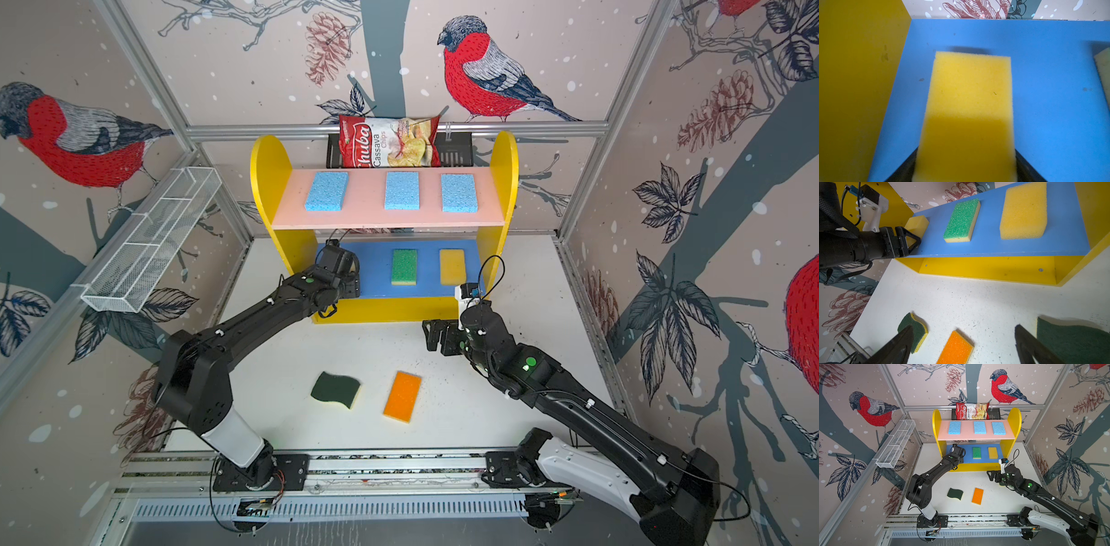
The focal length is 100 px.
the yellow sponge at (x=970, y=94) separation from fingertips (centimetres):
4.9
